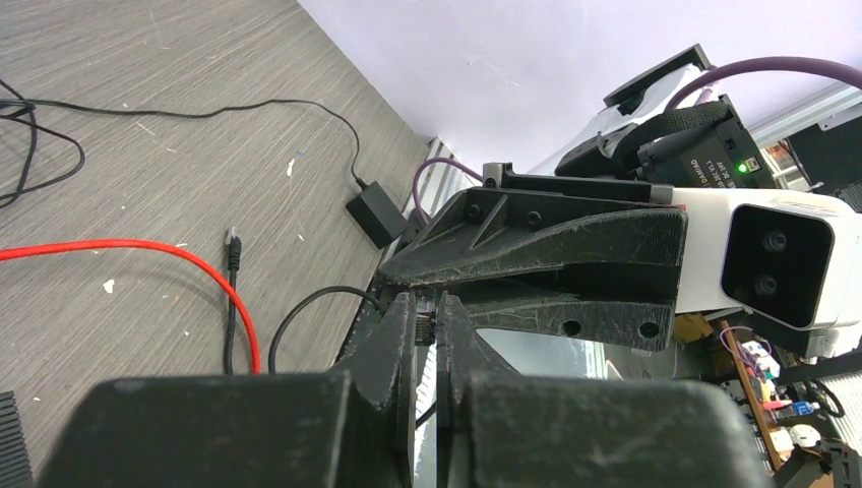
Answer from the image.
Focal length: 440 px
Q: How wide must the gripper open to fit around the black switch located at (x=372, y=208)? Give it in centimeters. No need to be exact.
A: That'd be about 7 cm.
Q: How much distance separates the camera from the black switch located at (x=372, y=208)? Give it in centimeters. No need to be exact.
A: It's 53 cm away.
